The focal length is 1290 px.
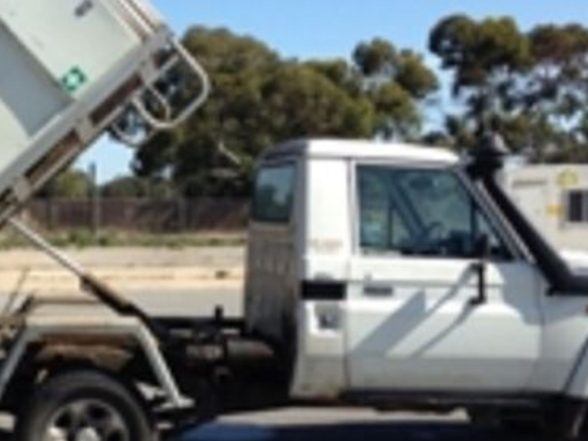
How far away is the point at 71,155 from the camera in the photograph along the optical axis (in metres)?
7.61

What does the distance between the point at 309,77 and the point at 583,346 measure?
52245 mm

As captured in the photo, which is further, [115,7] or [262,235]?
[262,235]

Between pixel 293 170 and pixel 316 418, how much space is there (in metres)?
3.14

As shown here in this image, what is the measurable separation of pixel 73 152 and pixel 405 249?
6.67 feet

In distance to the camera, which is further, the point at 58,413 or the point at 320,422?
the point at 320,422

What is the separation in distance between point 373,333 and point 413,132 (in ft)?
192

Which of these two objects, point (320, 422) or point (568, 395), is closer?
point (568, 395)

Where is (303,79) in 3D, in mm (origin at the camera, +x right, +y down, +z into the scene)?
(456, -6491, 59262)

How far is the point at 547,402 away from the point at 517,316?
0.60 meters

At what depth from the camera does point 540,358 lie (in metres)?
7.69

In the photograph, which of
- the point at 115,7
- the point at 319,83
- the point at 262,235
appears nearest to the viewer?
the point at 115,7

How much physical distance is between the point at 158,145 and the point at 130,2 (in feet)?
179

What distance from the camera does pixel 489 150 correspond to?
25.0 ft

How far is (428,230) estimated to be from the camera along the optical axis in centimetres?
763

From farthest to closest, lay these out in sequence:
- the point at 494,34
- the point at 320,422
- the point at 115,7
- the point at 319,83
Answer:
the point at 494,34, the point at 319,83, the point at 320,422, the point at 115,7

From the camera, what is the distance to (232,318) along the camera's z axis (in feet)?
29.6

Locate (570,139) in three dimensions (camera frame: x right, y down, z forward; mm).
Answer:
(15734, -4656, 74555)

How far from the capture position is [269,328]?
26.9 ft

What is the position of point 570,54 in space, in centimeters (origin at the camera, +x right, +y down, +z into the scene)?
(1623, -977, 7681)

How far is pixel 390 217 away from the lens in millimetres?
7578

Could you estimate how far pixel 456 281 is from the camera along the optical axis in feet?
24.9

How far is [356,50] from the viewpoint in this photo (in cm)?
7024
